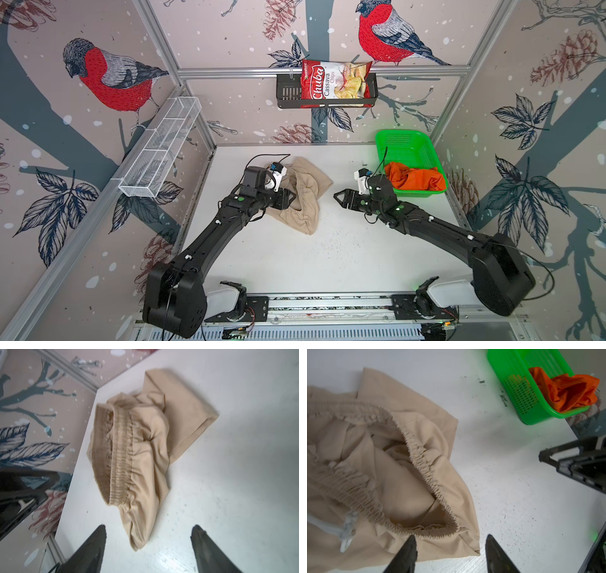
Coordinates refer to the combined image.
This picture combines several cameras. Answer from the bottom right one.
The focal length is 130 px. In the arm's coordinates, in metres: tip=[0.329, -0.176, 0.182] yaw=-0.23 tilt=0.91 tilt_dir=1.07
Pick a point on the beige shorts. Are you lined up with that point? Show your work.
Beige shorts: pixel (405, 482)
Spot straight below the gripper: (423, 533)
Error right in the image ≈ -0.032 m
Error up in the image ≈ 0.072 m
Image right, in the arm's axes = (cos(yaw), sin(yaw)) = (cos(-0.23), sin(-0.23)) = (0.974, -0.228)
Image up, in the arm's axes = (-sin(yaw), cos(yaw)) = (0.228, 0.974)
Move = error right × image right + error up × image up = -0.032 × (0.974, -0.228) + 0.072 × (0.228, 0.974) = (-0.015, 0.077) m
Target = tip + move = (0.329, -0.176) + (-0.015, 0.077) = (0.314, -0.099) m
Distance to move = √((-0.015)² + 0.077²) = 0.078 m
Lined up (within 0.02 m)? 0.078 ≥ 0.02, so no
